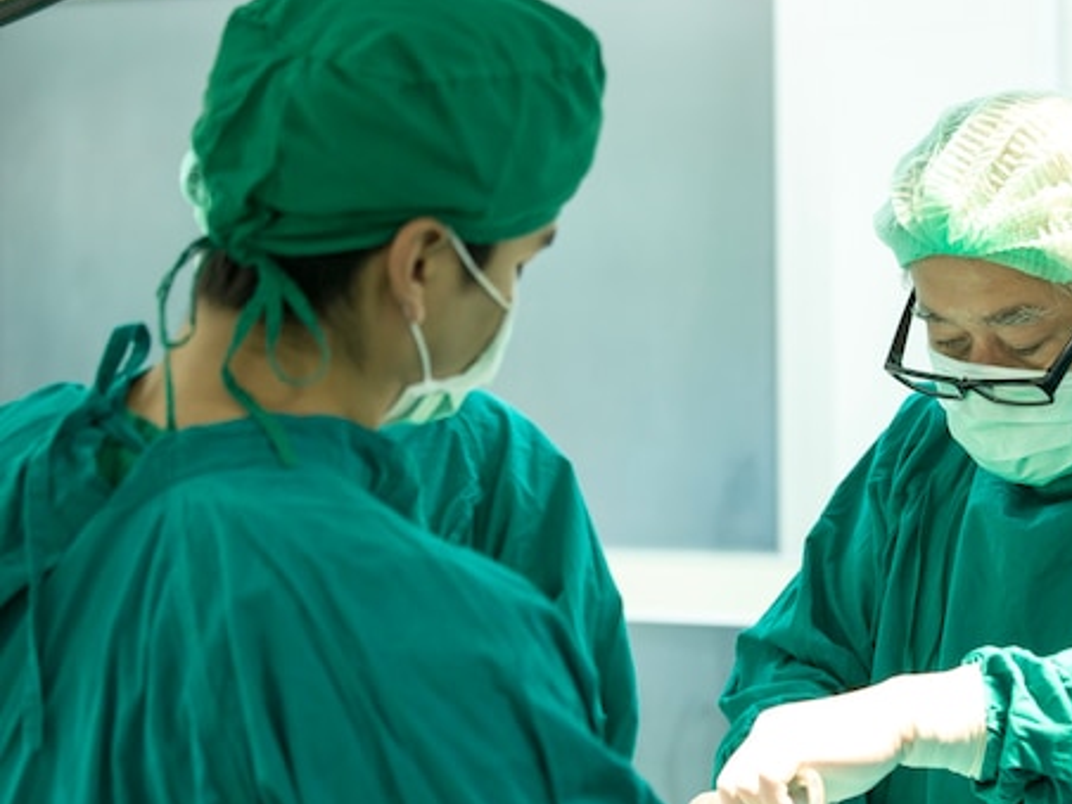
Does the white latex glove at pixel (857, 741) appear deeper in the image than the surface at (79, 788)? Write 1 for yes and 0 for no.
1

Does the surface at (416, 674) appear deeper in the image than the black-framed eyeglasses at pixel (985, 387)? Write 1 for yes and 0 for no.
0

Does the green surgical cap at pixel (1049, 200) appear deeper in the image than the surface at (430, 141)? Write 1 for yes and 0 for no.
1

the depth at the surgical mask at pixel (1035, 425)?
2050 mm

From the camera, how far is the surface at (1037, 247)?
2006 mm

